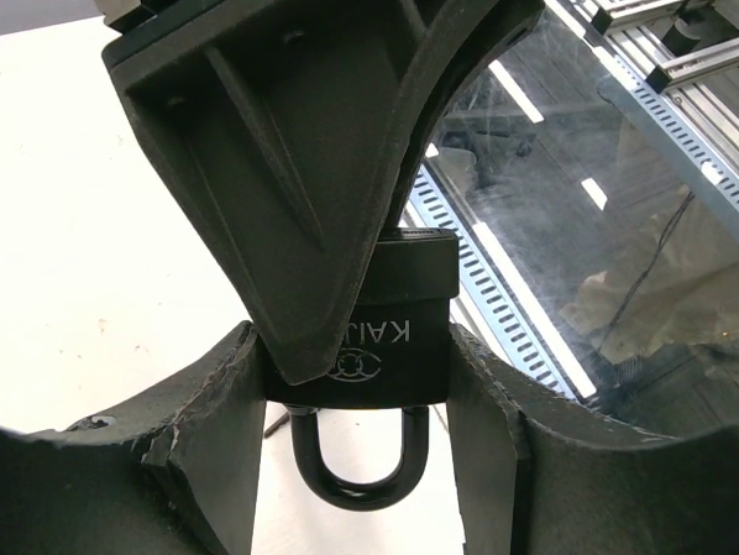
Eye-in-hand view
**How far does the camera sit from the black padlock at <401, 344> in centimeters? No need to be exact.**
~13 centimetres

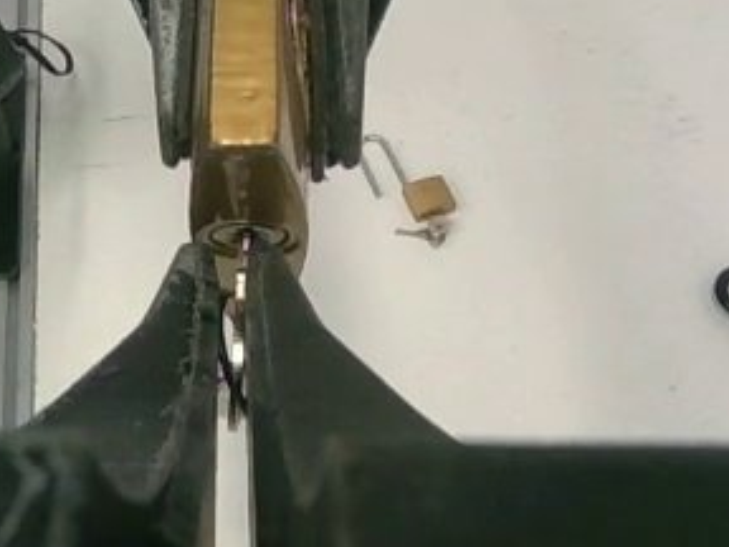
**How far does the camera sit from the key at <236, 284> in centimeters? No need to be exact.**
~12 centimetres

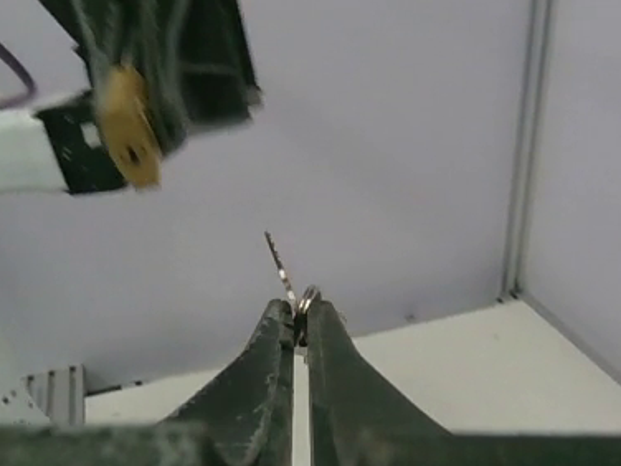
**How far does the camera sit from the spot at <131, 286> in centimeters? No need to be exact.**
~93 centimetres

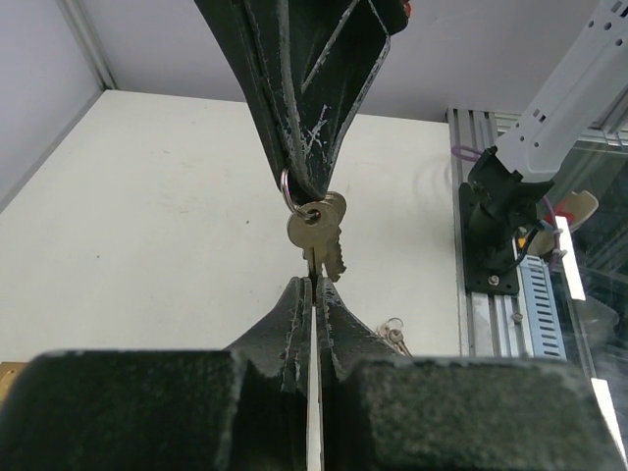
**How far does the camera sit from the spot at <45, 345> in centimeters? No need to be exact.**
~47 centimetres

